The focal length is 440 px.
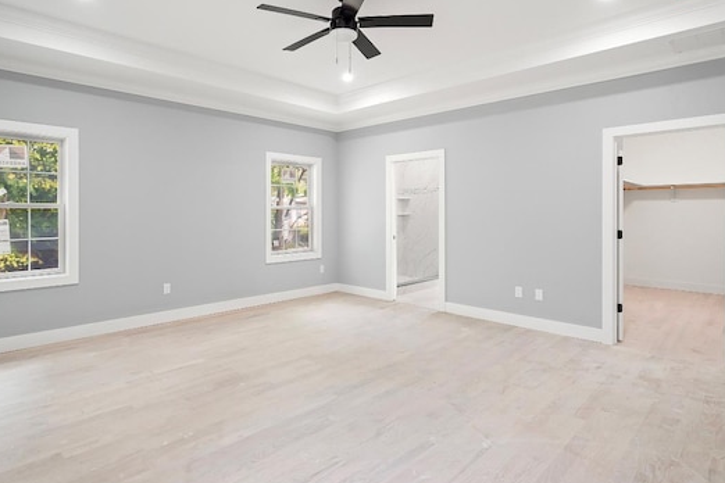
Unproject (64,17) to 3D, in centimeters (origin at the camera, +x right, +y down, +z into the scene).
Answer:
(-247, -186, 348)

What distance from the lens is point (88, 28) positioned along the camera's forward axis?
3711 millimetres

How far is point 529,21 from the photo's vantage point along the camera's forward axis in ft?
12.5

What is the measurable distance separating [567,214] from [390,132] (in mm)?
2671

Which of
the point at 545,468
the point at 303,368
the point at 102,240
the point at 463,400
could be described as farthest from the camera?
the point at 102,240

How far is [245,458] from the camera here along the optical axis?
7.27 ft

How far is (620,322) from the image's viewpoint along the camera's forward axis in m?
4.44

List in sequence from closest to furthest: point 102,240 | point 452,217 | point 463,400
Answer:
point 463,400 < point 102,240 < point 452,217

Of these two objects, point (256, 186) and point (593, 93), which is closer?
point (593, 93)

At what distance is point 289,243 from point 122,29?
3.51 metres

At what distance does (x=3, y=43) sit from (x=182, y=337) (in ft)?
9.81

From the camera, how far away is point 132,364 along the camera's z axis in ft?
11.7

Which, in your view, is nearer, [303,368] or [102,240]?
[303,368]

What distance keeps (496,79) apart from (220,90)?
306 centimetres

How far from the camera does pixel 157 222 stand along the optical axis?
4852mm

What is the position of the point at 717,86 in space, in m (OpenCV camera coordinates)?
(2.95, -1.29, 3.83)

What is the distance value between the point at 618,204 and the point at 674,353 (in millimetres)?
1435

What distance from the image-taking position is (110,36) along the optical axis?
12.7 feet

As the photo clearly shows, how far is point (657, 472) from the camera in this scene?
220cm

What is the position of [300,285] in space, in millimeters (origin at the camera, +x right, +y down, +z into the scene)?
(-935, 656, 6482)

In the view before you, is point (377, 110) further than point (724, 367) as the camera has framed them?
Yes

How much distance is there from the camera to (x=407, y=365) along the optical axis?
368cm

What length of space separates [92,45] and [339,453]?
13.1 feet
